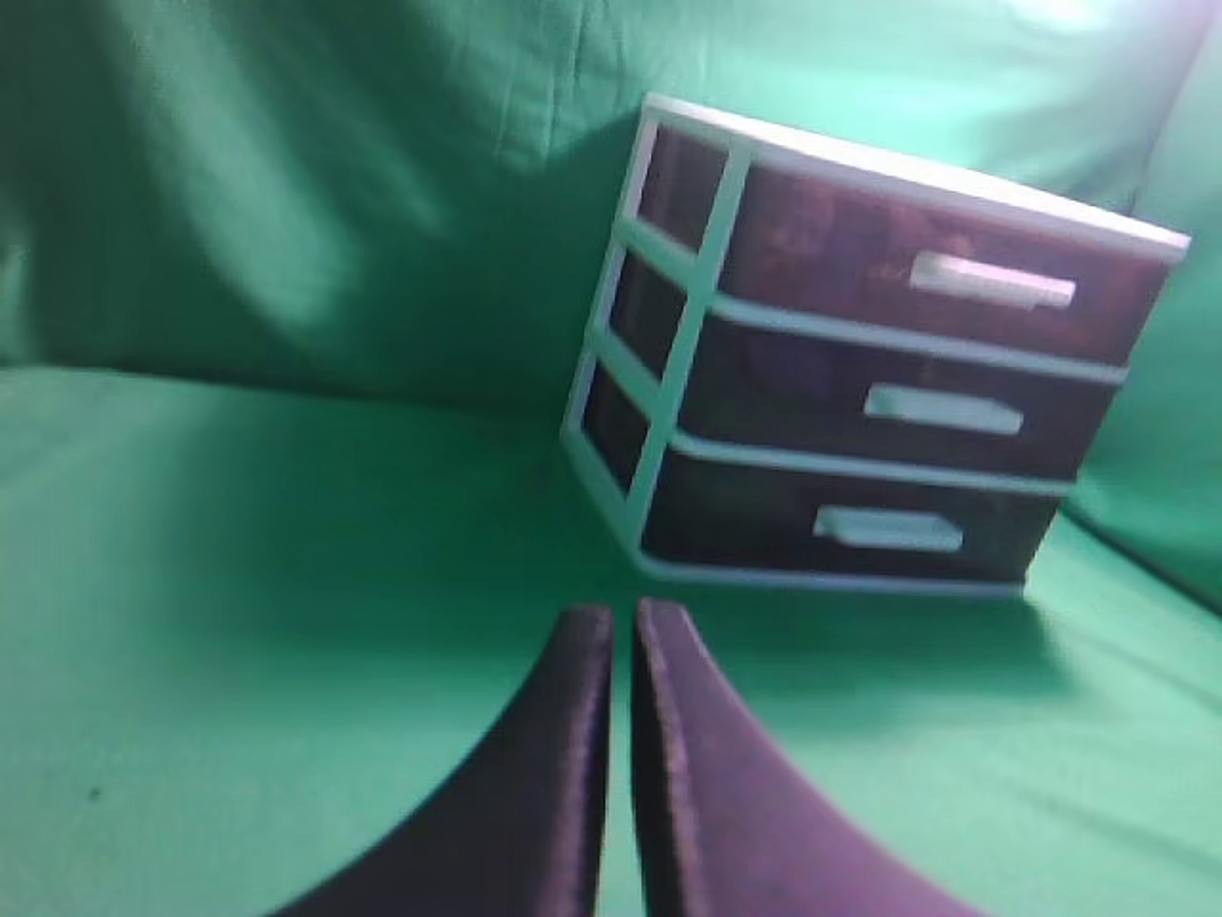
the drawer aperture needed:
8 centimeters
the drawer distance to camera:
57 centimeters
